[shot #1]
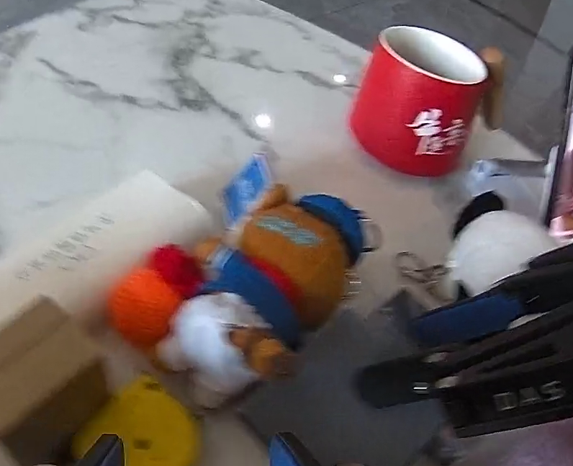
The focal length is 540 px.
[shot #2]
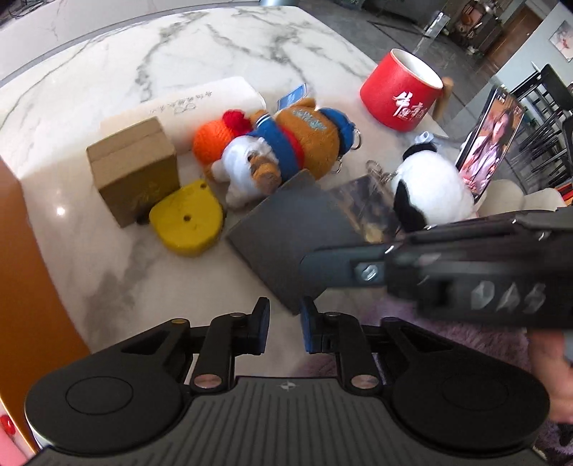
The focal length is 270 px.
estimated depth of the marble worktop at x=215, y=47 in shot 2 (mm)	306
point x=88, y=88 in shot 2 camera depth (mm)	224
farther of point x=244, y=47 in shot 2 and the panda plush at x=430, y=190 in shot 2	point x=244, y=47 in shot 2
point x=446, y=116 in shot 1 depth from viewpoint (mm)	362
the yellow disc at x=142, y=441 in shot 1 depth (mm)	223
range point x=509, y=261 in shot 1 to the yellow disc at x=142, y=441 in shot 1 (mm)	213
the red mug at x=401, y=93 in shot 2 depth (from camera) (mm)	267
